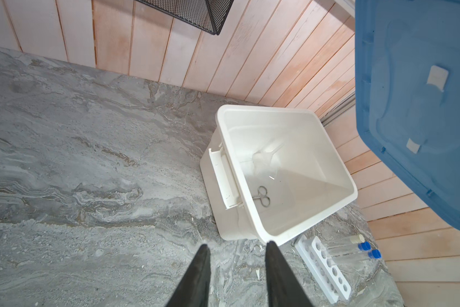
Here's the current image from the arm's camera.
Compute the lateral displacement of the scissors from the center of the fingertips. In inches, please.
2.9 inches to the right
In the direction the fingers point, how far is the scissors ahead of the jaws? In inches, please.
13.7 inches
